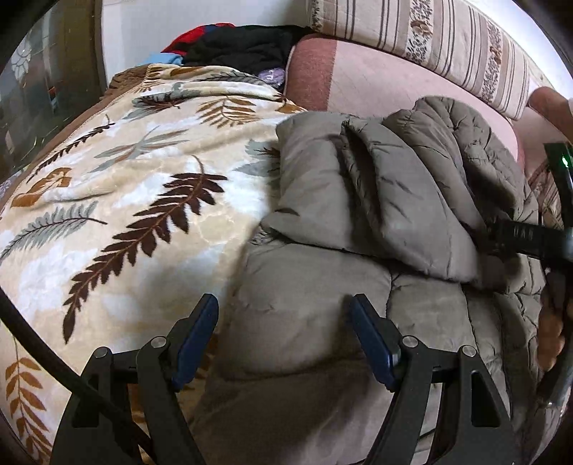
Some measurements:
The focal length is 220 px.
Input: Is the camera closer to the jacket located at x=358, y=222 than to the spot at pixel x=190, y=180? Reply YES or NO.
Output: YES
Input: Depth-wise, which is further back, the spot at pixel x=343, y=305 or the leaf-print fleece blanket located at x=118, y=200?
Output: leaf-print fleece blanket located at x=118, y=200
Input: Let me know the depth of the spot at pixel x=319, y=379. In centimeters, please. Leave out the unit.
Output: 10
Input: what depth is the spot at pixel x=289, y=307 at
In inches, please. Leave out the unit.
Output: 5
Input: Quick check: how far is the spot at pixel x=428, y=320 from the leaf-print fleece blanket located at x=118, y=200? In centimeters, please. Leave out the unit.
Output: 30
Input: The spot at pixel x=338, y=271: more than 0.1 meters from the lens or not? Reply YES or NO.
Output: YES
